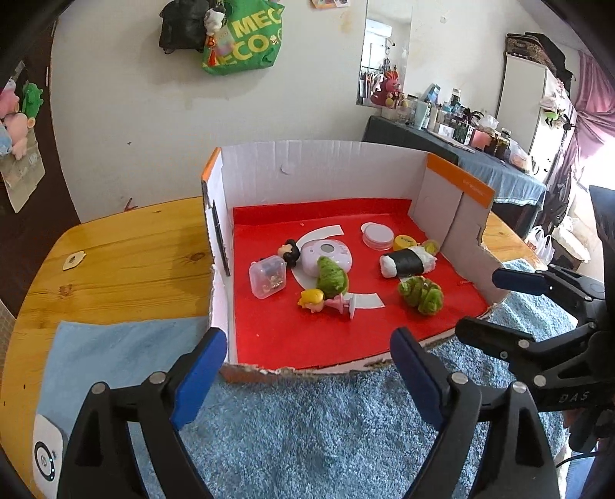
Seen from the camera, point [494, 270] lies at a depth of 200 millimetres.
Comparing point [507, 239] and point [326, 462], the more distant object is point [507, 239].
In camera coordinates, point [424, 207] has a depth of 308 millimetres.
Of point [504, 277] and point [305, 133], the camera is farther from point [305, 133].
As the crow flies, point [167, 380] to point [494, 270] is 290 millimetres.
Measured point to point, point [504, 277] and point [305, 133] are 1211 millimetres apart.
